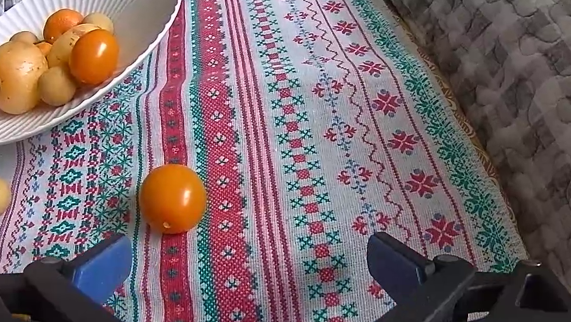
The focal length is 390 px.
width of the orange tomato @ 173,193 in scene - 3.2 centimetres.
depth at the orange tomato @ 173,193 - 17.4 centimetres.
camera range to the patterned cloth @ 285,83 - 22.7 centimetres.
